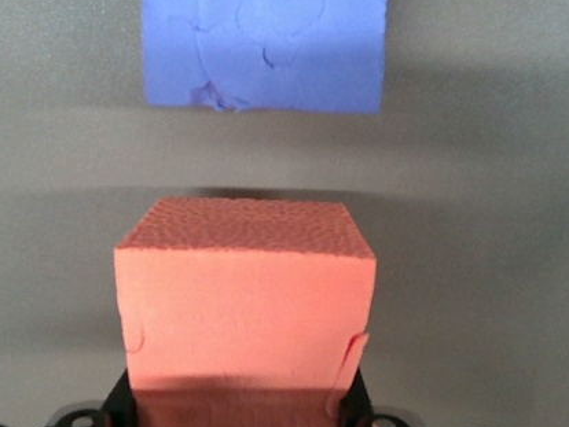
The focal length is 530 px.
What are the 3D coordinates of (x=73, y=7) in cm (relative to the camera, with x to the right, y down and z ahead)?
(-7.4, -7.2, 18.3)

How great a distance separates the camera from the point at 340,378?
0.128 m

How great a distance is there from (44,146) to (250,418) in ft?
0.424

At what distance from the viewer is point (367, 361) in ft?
0.748

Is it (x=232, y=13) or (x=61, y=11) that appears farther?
(x=61, y=11)

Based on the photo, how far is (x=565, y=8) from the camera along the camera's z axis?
18.8cm

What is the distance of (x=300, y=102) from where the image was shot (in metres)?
0.139

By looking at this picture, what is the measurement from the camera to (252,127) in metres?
0.198

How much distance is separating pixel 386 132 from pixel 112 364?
0.485 ft

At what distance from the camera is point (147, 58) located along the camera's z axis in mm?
134

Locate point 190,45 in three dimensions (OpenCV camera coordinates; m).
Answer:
(-0.024, -0.043, 0.134)

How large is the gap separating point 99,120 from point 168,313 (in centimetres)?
10.2

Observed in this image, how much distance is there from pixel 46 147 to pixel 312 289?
13.0 cm

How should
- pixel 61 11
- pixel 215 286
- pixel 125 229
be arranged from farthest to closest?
pixel 125 229, pixel 61 11, pixel 215 286

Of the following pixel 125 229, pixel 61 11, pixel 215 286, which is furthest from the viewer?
pixel 125 229

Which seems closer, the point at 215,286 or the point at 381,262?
the point at 215,286

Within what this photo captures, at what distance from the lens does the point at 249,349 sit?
12.4cm

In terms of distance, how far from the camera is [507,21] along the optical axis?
0.189 meters

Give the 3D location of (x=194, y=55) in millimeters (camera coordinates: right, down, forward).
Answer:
(-23, -40, 135)

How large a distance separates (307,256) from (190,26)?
65 mm

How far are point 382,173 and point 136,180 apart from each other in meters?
0.094

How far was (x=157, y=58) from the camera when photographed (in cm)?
13.4

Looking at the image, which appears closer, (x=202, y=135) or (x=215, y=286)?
(x=215, y=286)
